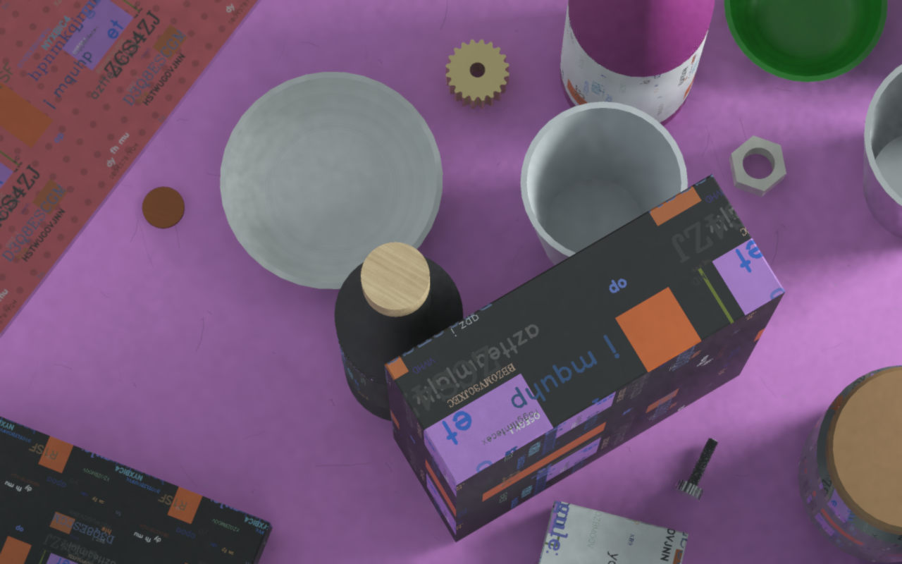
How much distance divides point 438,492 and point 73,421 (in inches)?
8.35

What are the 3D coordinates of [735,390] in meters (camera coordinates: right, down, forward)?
(0.144, 0.055, 1.597)

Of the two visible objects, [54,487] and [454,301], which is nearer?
[454,301]

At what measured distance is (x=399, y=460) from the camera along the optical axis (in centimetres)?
159.1

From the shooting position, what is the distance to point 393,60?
1631mm

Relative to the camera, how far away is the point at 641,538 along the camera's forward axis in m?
1.555

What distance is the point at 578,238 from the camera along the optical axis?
160.8 centimetres

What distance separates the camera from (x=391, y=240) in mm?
1602

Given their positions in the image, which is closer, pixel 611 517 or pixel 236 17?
pixel 611 517

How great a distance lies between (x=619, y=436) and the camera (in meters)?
1.546

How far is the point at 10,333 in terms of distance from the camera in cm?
160.3

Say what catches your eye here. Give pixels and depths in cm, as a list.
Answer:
- coin (163, 207): 161.4 cm
- bolt (697, 473): 157.9 cm

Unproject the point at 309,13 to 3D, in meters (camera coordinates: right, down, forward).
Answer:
(-0.074, -0.140, 1.635)

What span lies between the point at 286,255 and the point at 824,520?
0.302 m

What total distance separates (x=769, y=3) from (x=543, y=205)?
16.4cm

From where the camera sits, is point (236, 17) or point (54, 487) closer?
point (54, 487)

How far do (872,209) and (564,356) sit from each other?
28.8cm

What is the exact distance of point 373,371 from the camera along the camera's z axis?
4.784 feet
